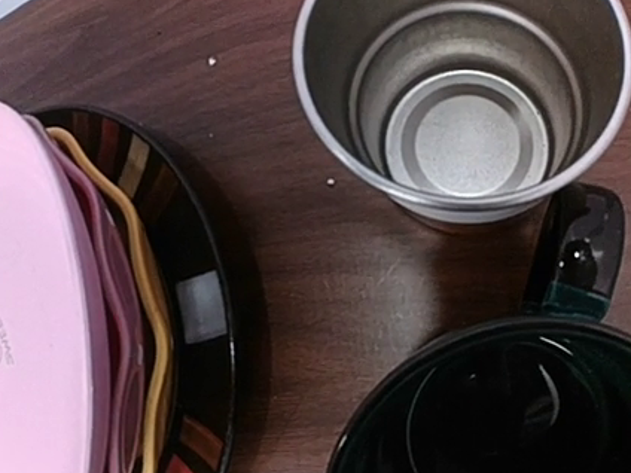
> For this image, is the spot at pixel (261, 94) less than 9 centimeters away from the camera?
no
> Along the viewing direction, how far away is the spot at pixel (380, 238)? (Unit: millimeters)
186
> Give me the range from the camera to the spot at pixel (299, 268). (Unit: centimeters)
19.3
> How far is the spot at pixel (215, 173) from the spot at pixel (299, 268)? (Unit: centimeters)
5.6
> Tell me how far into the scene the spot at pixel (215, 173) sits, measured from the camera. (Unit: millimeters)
209
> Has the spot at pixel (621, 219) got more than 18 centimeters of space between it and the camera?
no
